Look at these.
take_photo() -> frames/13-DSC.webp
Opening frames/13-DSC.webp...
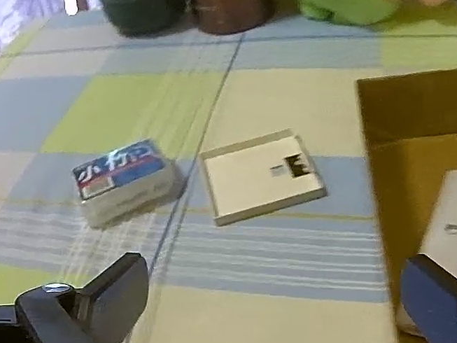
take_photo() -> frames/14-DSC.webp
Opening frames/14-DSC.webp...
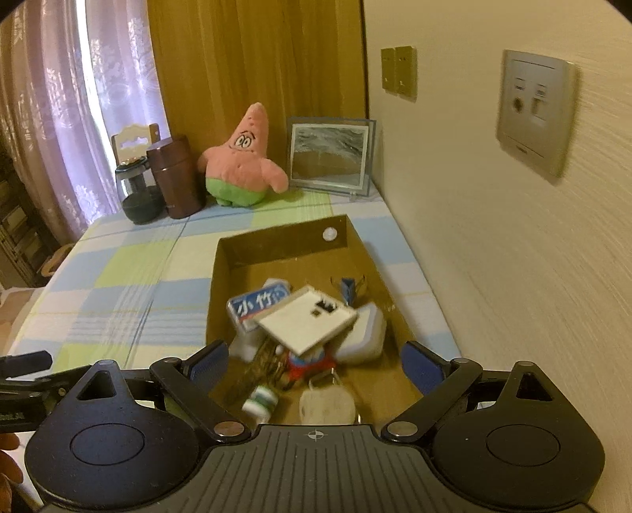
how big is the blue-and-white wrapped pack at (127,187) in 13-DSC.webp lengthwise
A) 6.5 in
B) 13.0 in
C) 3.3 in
C) 3.3 in
